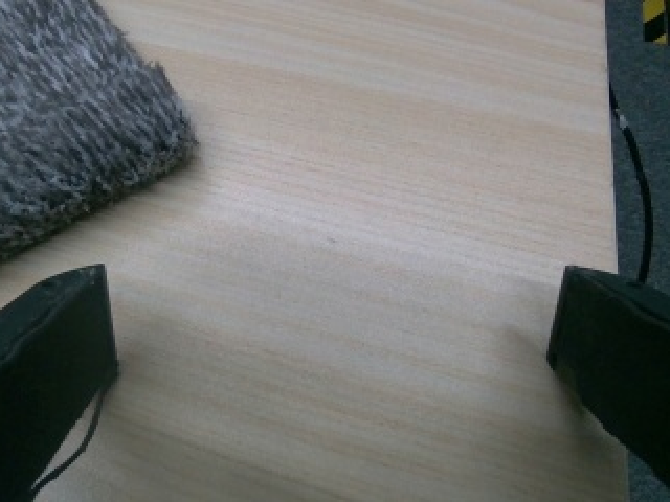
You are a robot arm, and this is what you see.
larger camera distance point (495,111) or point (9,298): point (495,111)
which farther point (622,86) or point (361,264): point (622,86)
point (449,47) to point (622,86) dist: 118.3 centimetres
